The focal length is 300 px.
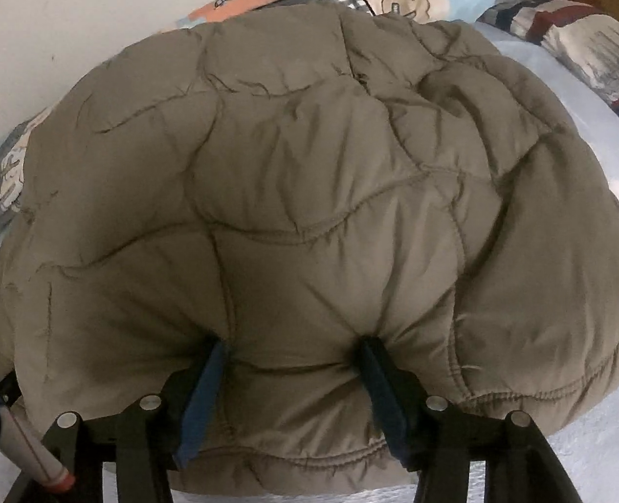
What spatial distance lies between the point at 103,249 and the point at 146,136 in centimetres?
6.3

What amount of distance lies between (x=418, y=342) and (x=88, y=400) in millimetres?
147

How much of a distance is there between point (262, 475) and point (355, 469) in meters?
0.039

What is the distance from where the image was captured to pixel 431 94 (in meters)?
0.149

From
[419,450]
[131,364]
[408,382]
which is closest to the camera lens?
[419,450]

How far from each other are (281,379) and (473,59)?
238 mm

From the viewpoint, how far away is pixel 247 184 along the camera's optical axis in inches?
4.78

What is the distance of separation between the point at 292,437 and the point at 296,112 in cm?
14.3

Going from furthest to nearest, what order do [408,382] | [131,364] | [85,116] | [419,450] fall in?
[85,116] > [131,364] > [408,382] > [419,450]

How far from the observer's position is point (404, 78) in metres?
0.163

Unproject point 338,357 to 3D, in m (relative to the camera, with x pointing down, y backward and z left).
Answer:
(0.041, -0.111, -0.012)

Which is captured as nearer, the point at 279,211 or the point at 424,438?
the point at 424,438

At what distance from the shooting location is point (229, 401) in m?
0.109

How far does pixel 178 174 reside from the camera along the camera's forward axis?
126mm

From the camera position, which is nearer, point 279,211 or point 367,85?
point 279,211

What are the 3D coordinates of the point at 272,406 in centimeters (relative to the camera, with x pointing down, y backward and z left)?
(5.9, -10.4, 1.4)

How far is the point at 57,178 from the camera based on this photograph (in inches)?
5.67

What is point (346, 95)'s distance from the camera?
140 millimetres

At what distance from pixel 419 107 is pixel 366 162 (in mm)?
50

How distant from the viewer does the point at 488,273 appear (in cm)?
10.2

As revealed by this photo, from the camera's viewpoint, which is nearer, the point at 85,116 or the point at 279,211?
the point at 279,211

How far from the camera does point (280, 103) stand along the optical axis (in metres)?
0.144

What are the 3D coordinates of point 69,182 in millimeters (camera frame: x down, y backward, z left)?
(-44, -135, 143)
